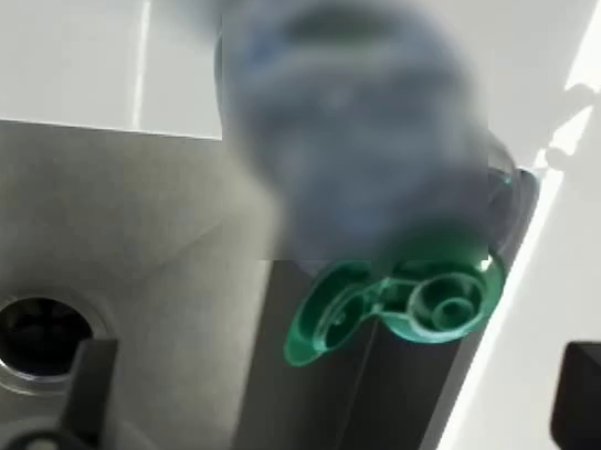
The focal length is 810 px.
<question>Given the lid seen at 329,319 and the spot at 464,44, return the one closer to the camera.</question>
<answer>lid seen at 329,319</answer>
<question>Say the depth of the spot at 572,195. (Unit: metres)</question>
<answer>0.454</answer>
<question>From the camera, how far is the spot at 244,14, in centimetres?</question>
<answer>33.6</answer>
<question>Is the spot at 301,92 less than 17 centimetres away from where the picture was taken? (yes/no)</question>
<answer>No</answer>
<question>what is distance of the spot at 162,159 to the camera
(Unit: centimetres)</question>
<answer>59.9</answer>
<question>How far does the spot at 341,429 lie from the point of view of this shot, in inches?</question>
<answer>29.8</answer>
